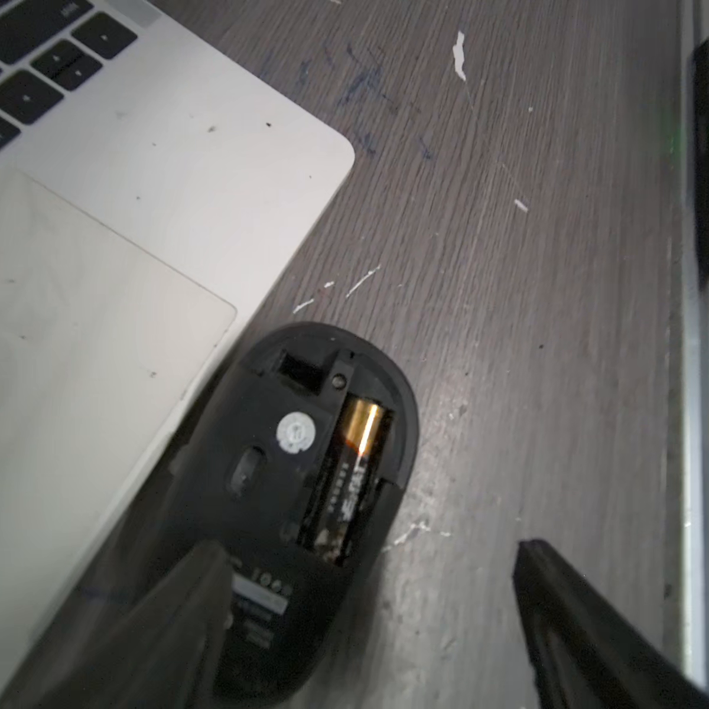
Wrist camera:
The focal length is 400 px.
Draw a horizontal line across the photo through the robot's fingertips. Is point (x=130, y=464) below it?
no

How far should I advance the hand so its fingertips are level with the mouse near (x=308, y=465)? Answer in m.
0.018 meters

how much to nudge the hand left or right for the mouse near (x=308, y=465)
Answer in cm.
left 1.5 centimeters

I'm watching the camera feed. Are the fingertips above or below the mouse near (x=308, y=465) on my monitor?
below

